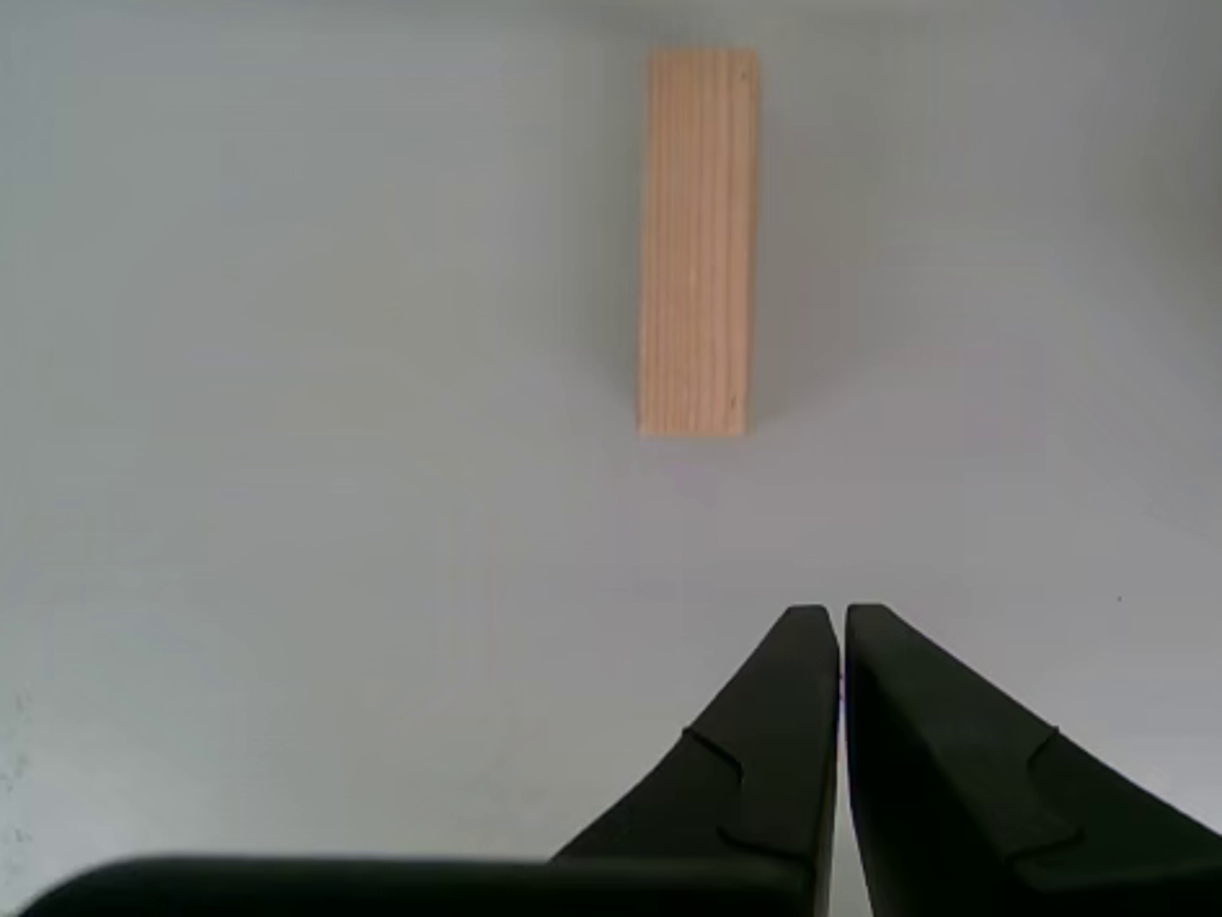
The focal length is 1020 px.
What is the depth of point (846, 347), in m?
0.384
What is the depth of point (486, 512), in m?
0.390
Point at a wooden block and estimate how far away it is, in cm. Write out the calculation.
Pixel: (696, 241)
Endpoints: (693, 436), (704, 46)
Apparent size = √((704 - 693)² + (436 - 46)²) = 390 px
Physical size ≈ 12.2 cm
Distance = focal length × physical size / apparent size = 1020 × 12.2 / 390 = 31.9 cm
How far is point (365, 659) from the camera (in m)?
0.394
